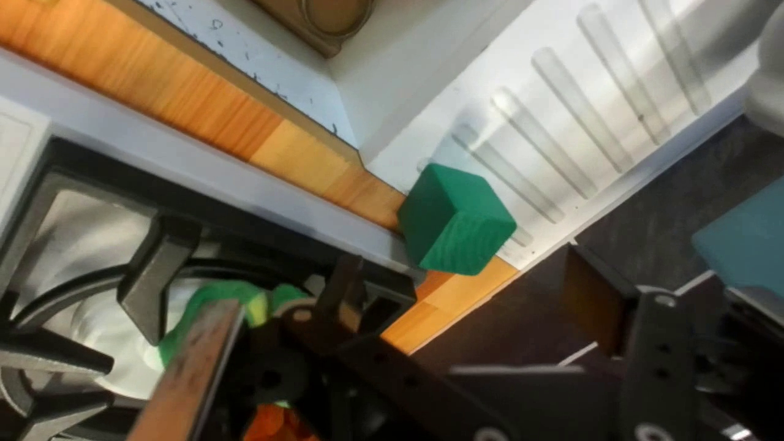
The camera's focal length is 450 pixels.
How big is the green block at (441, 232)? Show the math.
Real size ≈ 4.2 cm
Edge pixels: (416, 263), (485, 181)
Size in the image = √((485 - 416)² + (263 - 181)²) = 107 px
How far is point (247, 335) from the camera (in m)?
0.111
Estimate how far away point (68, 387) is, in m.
0.164
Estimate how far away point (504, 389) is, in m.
0.088
